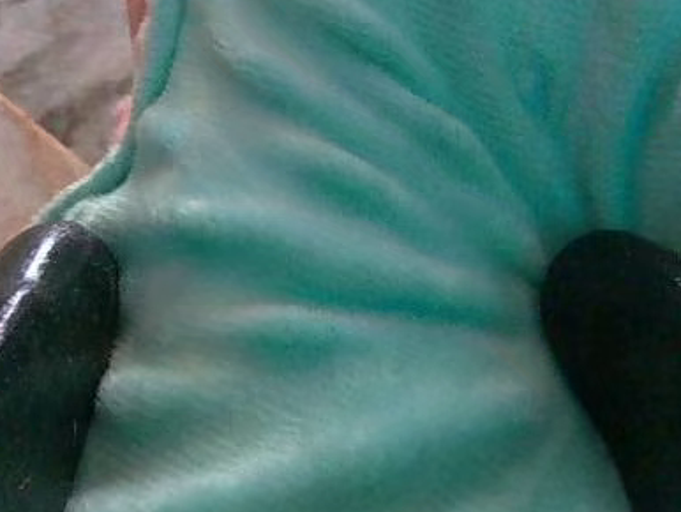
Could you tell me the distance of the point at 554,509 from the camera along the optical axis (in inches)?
3.28

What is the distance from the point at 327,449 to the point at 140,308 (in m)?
0.03

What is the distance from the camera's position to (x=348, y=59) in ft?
0.30

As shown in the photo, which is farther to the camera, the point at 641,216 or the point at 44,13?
the point at 44,13

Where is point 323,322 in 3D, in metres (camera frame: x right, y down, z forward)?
(-0.002, 0.008, 0.084)

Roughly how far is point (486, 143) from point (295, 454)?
4.8cm

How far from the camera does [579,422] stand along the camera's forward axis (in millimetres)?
92

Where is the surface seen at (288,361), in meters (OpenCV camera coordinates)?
(-0.006, 0.012, 0.082)

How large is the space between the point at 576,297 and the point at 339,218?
0.108 feet

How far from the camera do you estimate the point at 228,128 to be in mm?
91

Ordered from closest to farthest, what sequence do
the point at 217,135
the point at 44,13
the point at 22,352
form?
the point at 22,352
the point at 217,135
the point at 44,13

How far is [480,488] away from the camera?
0.08m

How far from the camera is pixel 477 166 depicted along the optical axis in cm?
9.6

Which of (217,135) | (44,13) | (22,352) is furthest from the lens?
(44,13)

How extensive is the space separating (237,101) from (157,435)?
0.04 metres

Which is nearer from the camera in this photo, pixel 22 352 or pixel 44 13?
pixel 22 352

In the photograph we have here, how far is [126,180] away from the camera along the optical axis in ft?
0.31

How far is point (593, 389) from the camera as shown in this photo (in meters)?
0.09

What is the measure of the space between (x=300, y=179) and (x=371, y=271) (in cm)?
1.4

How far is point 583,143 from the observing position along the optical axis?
3.79 inches

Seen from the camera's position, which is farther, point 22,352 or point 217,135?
point 217,135

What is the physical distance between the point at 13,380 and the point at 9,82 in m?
0.56

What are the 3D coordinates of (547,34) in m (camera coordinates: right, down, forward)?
(0.027, -0.029, 0.094)
